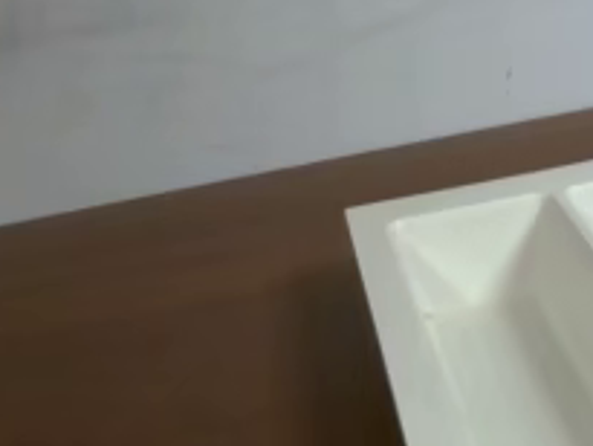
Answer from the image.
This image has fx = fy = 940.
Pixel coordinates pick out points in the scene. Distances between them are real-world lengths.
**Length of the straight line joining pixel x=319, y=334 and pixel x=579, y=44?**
28 cm

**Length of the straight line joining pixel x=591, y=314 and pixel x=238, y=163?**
31 cm

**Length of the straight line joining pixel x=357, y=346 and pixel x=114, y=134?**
26 cm

